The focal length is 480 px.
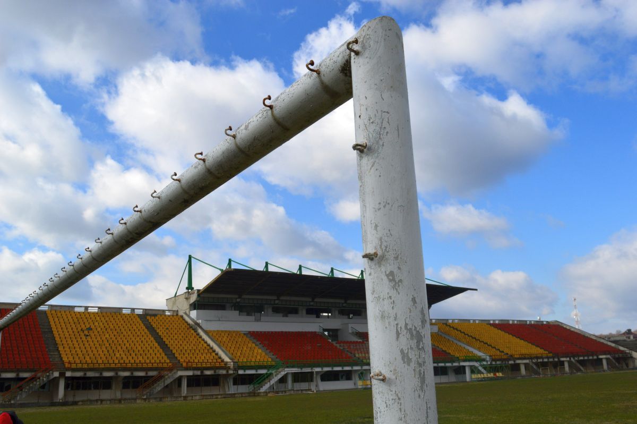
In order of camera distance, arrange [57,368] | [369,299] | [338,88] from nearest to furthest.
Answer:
[369,299] < [338,88] < [57,368]

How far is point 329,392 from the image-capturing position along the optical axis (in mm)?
31641

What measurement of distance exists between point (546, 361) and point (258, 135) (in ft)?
167

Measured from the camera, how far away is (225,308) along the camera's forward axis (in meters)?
38.9

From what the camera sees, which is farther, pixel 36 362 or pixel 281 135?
pixel 36 362

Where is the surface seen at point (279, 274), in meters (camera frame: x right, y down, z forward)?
(-2.95, 4.72, 36.66)

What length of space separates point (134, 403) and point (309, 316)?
20.2m

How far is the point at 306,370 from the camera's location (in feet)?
111

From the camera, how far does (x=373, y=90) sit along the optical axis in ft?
6.45

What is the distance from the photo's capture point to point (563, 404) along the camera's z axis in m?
16.2

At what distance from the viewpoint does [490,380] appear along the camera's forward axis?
3906cm

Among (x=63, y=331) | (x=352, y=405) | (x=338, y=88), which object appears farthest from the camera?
(x=63, y=331)

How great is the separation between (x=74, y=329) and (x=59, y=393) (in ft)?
19.7

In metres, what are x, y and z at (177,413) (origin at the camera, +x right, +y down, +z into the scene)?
(-5.27, 7.53, 18.12)

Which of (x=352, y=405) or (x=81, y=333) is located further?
(x=81, y=333)

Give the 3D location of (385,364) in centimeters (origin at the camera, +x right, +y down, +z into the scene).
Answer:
(25, 56, 179)

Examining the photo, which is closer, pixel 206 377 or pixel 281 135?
pixel 281 135

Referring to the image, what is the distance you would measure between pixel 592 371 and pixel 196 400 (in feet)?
137

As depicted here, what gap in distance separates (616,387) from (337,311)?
25.2m

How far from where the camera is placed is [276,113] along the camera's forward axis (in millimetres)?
2430

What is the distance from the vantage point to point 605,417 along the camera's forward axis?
39.9 feet

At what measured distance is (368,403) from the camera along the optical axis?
66.2ft

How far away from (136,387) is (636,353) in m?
52.0
